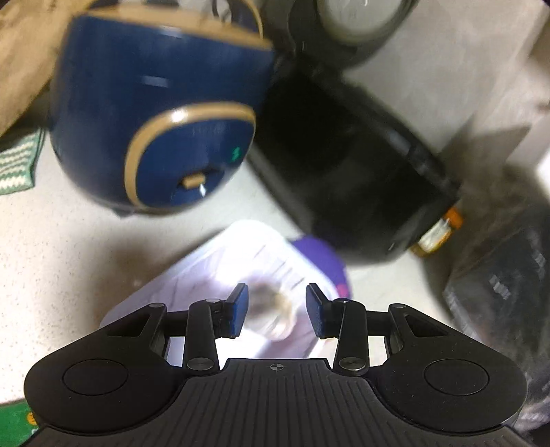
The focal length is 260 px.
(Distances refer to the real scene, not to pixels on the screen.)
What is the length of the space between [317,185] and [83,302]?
0.865 ft

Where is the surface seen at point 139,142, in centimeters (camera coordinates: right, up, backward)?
(-8.7, 5.4, -14.3)

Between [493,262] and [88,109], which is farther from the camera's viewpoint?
[493,262]

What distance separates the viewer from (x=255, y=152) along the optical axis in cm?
34.7

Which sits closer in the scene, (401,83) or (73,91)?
(73,91)

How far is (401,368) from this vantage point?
54 mm

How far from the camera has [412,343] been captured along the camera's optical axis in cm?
6.3

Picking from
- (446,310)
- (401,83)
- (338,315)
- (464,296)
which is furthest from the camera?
(401,83)

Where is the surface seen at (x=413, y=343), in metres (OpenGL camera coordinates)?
(0.042, -0.035, -0.064)

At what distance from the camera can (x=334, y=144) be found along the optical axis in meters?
0.257

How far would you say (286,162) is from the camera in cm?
30.5

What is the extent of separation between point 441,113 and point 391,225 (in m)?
0.336

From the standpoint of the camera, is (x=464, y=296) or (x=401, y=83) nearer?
(x=464, y=296)

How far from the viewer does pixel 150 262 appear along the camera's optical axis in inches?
8.51

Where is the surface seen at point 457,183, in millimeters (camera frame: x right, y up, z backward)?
(236, 56, -265)

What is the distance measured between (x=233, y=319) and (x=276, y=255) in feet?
0.410

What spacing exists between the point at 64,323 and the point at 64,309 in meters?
0.013

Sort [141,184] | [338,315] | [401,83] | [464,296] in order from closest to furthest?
1. [338,315]
2. [141,184]
3. [464,296]
4. [401,83]

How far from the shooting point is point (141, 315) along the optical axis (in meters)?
0.081

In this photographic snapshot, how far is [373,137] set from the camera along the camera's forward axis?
22.4 centimetres

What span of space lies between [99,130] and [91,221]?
0.113 metres

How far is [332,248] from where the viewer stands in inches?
11.82

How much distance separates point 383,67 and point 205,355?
608 millimetres
